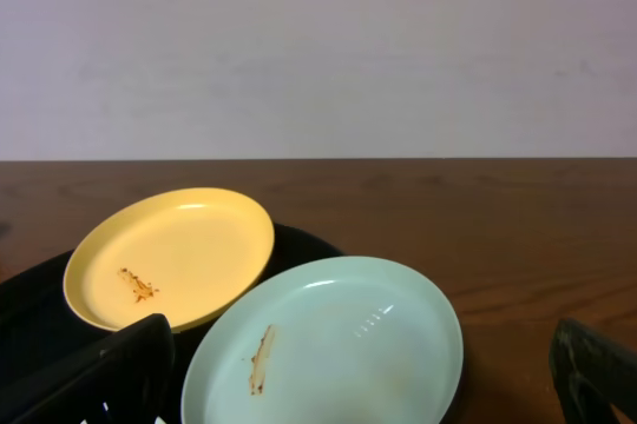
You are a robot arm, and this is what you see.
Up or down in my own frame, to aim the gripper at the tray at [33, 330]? down
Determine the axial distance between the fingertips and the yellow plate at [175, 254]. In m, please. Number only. 0.267
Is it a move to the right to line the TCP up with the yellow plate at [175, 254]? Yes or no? no
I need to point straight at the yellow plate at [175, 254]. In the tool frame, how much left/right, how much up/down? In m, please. left: 0.190, down: 0.135
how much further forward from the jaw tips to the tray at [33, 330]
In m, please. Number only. 0.180
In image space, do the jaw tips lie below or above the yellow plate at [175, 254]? below
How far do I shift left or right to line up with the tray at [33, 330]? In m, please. left: 0.280
